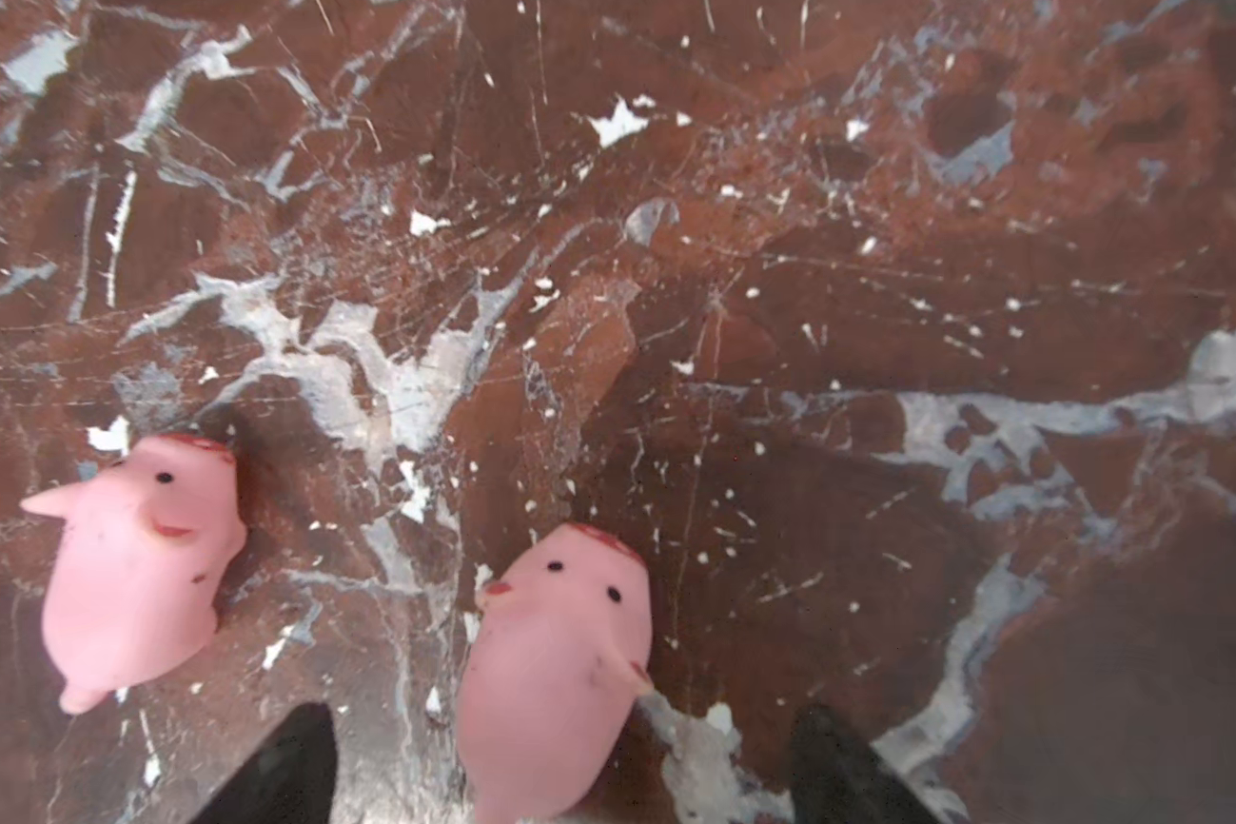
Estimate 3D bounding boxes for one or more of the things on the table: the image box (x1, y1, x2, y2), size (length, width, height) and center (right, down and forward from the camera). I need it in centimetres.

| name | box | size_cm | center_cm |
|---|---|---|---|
| pink pig toy | [22, 435, 246, 715] | [4.5, 3.4, 2.7] | [-9.5, 2.8, 12.8] |

